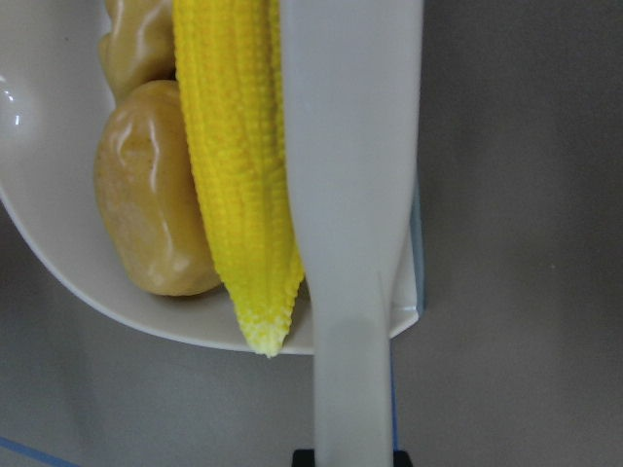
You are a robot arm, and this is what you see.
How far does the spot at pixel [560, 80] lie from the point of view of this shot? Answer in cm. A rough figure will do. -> 15 centimetres
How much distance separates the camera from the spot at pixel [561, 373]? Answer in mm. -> 177 millimetres
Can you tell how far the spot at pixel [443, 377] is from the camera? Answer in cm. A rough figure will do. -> 20 centimetres
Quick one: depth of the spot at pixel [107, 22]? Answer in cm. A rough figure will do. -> 22 centimetres
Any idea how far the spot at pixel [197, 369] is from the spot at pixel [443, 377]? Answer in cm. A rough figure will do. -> 15 centimetres
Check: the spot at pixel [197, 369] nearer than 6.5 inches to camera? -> Nope
